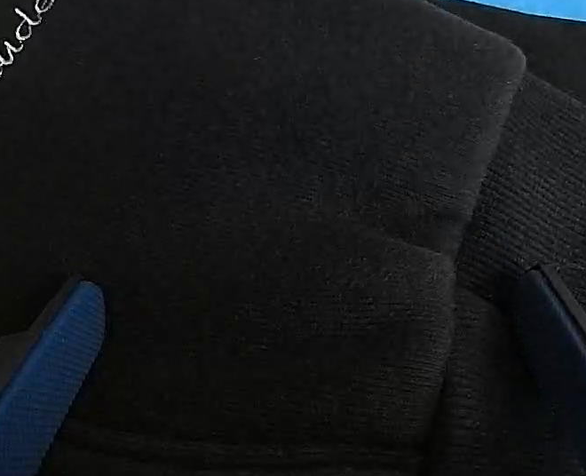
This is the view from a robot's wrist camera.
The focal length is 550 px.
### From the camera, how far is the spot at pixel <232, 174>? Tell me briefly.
125 millimeters.

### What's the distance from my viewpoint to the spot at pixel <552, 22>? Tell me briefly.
About 181 millimeters.

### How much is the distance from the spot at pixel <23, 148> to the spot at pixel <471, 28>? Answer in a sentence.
I'd say 123 millimeters.

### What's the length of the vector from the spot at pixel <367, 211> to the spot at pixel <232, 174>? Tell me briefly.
Best guess: 32 millimeters.

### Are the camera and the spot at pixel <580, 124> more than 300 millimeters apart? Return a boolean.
false

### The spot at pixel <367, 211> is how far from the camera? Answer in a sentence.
The camera is 119 millimeters from the spot at pixel <367, 211>.

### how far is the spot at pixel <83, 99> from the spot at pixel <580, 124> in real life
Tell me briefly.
Looks like 131 millimeters.

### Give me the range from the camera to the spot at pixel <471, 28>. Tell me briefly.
Looks like 132 millimeters.

